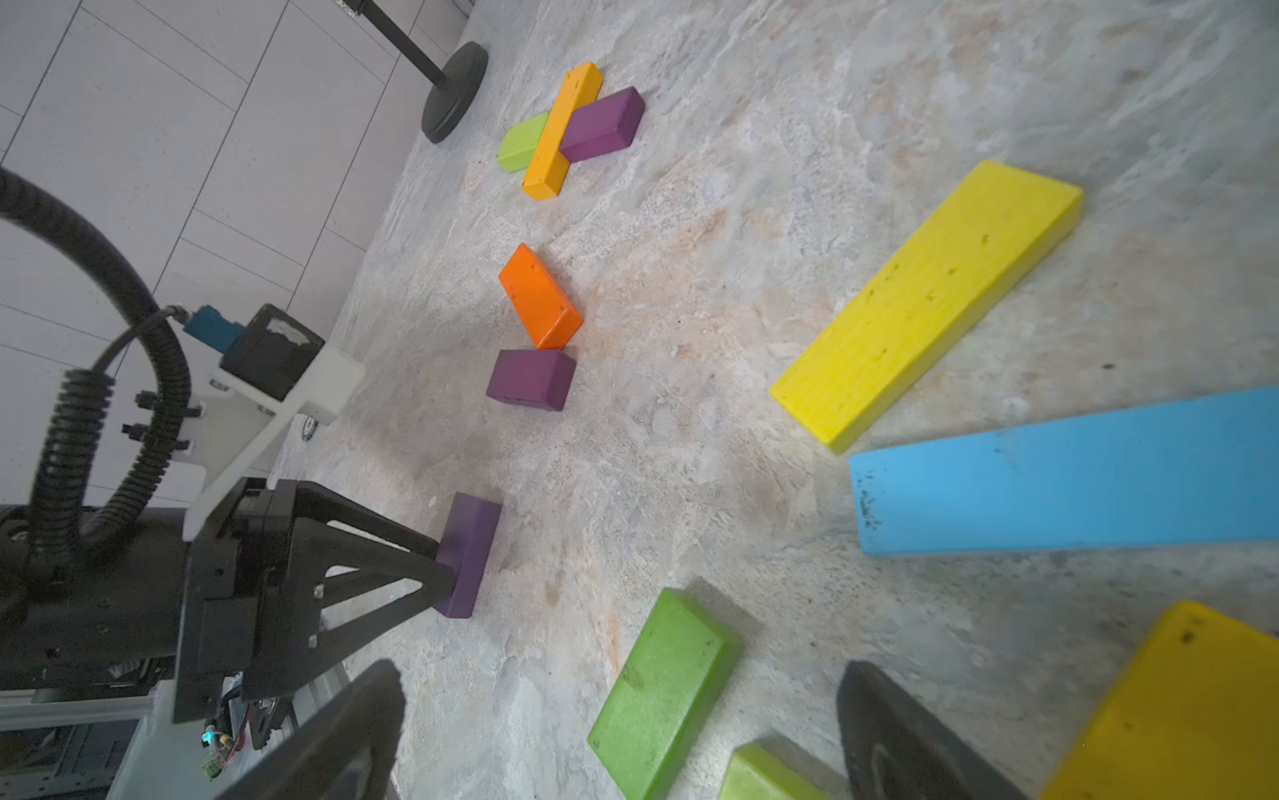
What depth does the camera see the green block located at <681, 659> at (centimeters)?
15.4 cm.
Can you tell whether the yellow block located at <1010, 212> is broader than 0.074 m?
nope
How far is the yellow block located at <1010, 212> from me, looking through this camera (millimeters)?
The yellow block located at <1010, 212> sits about 130 mm away.
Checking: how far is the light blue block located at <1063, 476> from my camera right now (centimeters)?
Roughly 10.7 cm.
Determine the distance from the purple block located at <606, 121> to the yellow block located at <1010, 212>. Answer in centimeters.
~23.3 cm
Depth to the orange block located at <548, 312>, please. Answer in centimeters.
That's 26.6 cm.
